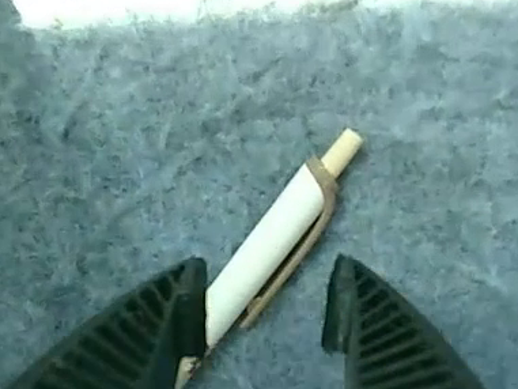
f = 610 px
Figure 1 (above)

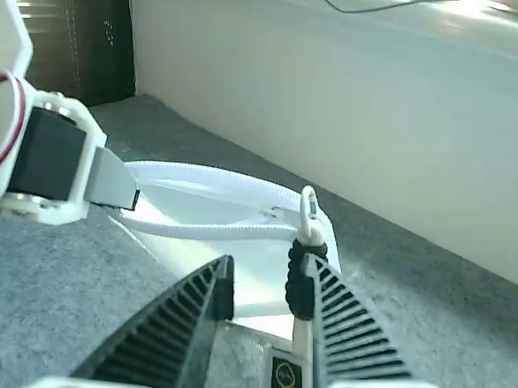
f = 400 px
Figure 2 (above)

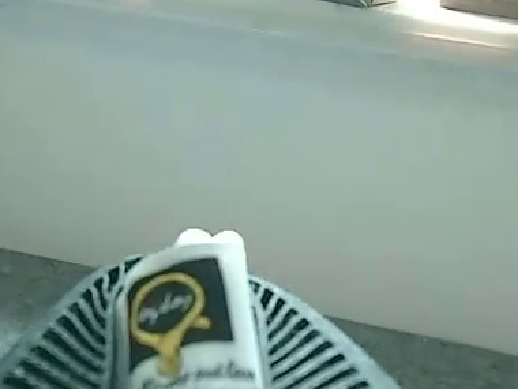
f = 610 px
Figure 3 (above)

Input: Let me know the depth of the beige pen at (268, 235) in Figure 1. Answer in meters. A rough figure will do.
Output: 0.15 m.
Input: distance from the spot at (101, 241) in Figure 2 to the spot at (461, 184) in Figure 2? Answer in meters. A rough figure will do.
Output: 0.40 m.
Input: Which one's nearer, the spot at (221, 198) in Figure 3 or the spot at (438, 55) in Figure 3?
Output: The spot at (438, 55) in Figure 3.
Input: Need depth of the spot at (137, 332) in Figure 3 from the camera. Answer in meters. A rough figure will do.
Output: 0.10 m.
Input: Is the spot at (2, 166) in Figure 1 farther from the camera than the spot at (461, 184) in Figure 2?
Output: No.
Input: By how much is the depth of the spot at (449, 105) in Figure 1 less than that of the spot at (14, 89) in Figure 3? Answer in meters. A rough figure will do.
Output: 0.35 m.
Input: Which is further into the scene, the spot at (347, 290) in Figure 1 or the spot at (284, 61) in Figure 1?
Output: The spot at (284, 61) in Figure 1.
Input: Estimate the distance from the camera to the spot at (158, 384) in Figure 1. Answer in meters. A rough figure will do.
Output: 0.10 m.
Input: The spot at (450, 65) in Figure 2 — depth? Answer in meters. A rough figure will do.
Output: 0.41 m.
